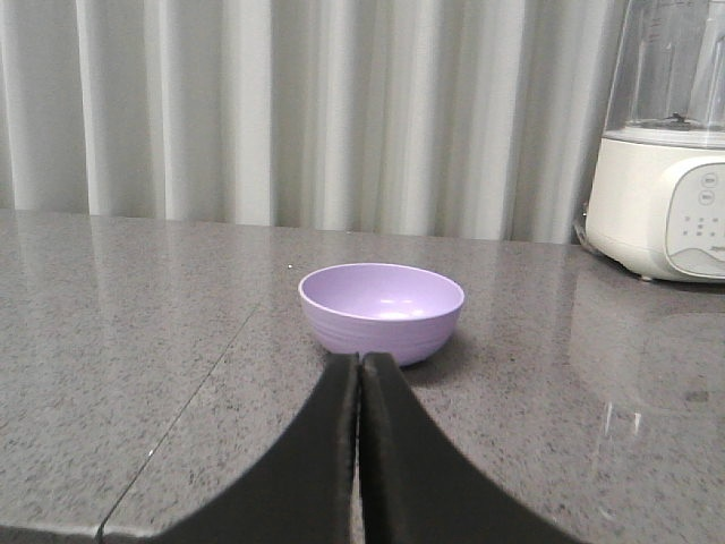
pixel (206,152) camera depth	89.2 cm
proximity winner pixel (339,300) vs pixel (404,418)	Pixel (404,418)
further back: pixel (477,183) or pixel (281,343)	Pixel (477,183)
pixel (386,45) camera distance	82.9 cm
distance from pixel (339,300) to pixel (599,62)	55.7 cm
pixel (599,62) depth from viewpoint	79.2 cm
